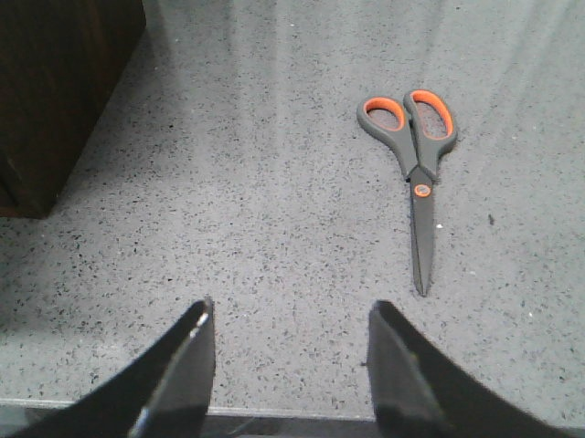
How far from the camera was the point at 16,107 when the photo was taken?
0.842ft

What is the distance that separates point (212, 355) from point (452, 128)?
0.996ft

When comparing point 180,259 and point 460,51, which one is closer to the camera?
point 180,259

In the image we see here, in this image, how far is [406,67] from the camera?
426 millimetres

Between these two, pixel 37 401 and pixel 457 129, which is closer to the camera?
pixel 37 401

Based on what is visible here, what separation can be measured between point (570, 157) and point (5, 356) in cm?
40.3

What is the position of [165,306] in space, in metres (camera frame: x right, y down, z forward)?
(-0.075, 0.056, 0.260)

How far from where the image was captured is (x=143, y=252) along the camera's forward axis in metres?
0.283

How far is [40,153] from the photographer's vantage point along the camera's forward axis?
0.284 m

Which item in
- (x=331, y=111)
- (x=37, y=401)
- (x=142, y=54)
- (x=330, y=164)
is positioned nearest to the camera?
(x=37, y=401)

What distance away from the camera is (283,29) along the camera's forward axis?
46.5 cm

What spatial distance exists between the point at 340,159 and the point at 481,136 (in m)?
0.120

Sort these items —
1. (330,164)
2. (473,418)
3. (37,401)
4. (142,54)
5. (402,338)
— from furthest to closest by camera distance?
(142,54), (330,164), (37,401), (402,338), (473,418)

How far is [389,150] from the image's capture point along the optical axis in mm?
352

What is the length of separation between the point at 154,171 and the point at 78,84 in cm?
8.1

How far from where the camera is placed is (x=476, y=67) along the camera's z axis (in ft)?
1.414

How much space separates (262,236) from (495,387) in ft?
0.518

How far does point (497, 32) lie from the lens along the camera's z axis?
47.4 cm

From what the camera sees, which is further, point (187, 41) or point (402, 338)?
point (187, 41)

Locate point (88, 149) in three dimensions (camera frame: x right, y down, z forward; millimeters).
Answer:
(-156, -45, 339)

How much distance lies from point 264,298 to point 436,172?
157 mm

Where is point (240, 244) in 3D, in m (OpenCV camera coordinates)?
(-0.036, 0.023, 0.289)

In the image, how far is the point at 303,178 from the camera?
0.329 metres
